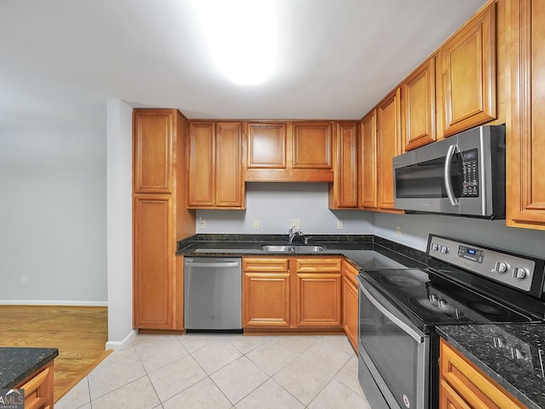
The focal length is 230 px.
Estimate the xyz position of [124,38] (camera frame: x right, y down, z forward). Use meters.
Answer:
(-0.86, -0.97, 1.33)

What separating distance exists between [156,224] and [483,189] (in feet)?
8.23

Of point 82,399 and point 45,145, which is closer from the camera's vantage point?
point 82,399

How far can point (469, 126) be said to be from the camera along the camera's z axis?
3.82 ft

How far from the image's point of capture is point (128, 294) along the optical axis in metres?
2.28

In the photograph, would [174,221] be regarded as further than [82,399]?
Yes

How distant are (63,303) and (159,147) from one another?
2.66m

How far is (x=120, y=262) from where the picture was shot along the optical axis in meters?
2.17

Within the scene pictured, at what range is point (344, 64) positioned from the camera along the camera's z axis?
61.9 inches

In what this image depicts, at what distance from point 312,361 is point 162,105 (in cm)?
277

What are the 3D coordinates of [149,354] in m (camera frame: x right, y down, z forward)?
(-1.12, 1.37, 2.08)

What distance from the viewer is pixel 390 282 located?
58.2 inches

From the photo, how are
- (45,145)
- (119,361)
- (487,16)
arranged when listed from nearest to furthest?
(487,16) → (119,361) → (45,145)

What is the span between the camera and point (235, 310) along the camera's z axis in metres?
2.38

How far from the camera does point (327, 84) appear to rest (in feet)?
6.07

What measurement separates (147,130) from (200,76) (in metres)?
1.00

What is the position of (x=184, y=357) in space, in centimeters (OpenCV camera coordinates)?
(-79, 137, 205)

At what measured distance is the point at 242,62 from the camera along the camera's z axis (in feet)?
5.01

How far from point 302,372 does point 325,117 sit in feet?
8.13

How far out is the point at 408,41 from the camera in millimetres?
1352

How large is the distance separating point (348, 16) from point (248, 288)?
2.28 meters

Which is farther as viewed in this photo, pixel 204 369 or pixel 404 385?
pixel 204 369

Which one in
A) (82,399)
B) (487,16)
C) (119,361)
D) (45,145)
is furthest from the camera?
(45,145)
